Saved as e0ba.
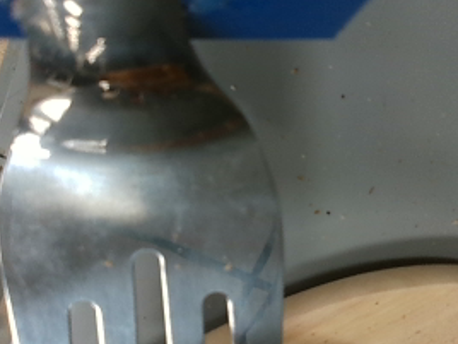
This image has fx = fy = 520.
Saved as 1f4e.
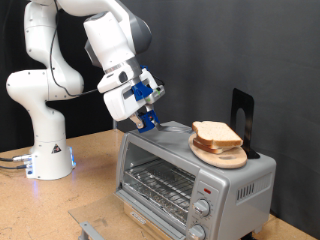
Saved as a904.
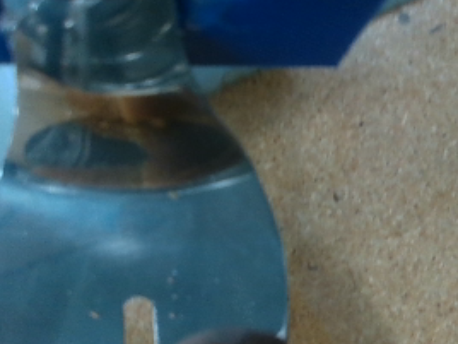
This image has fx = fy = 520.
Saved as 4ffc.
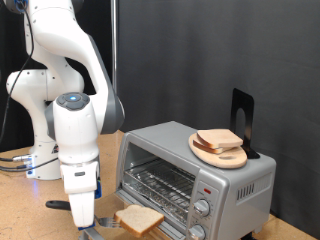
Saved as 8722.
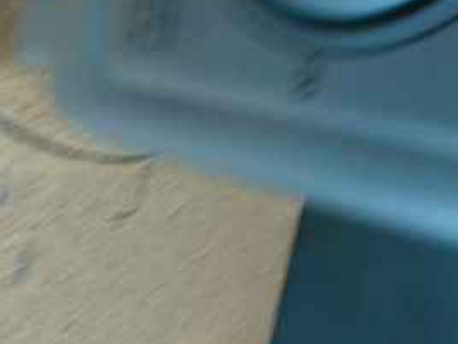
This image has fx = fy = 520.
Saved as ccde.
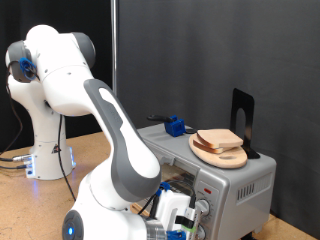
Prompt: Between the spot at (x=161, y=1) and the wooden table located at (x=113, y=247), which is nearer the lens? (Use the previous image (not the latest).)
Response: the spot at (x=161, y=1)

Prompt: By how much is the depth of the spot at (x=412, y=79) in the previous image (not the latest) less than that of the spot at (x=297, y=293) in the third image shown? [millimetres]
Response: 106 mm

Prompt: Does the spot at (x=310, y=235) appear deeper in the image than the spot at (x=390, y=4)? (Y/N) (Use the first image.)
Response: Y

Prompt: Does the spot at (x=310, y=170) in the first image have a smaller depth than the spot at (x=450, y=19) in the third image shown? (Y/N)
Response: Y

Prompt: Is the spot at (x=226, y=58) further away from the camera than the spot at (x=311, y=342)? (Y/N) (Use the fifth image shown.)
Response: N

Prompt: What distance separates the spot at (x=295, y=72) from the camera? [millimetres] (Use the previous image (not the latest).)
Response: 64 mm

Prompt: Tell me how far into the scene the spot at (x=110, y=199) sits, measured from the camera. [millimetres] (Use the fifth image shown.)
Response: 219 mm

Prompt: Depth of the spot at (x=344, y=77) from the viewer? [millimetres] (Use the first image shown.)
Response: 127 mm

